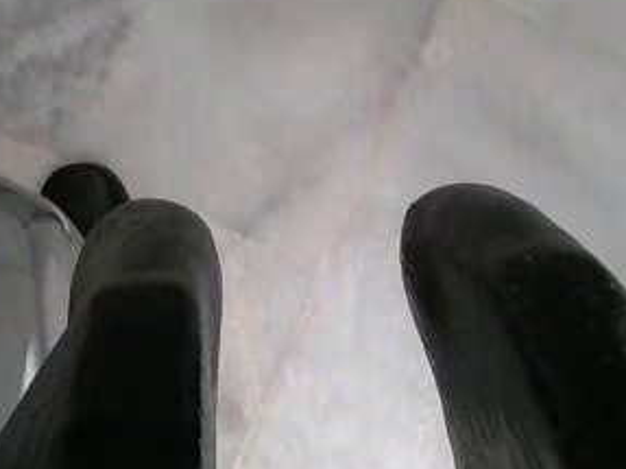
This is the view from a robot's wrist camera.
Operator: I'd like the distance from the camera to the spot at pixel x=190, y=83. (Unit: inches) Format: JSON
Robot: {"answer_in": 24.8}
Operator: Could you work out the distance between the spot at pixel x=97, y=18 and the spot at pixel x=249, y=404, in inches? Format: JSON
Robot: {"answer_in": 12.0}
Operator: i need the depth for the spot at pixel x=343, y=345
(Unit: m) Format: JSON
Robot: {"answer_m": 0.667}
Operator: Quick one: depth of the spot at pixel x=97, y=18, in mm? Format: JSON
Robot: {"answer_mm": 616}
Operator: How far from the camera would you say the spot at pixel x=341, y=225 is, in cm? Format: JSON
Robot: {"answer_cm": 65.9}
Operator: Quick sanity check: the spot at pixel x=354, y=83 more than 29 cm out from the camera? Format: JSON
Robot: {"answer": true}
